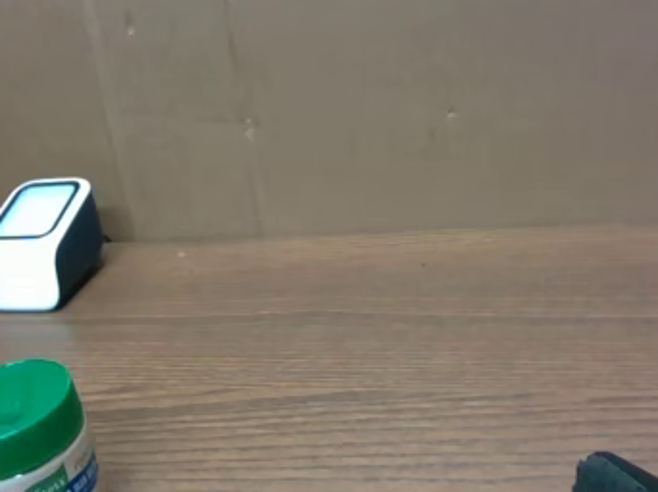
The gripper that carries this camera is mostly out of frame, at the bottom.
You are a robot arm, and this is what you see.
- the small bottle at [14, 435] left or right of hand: left
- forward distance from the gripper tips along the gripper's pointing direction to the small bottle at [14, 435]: 0.149m
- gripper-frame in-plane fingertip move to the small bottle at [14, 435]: left by 0.119m / down by 0.121m
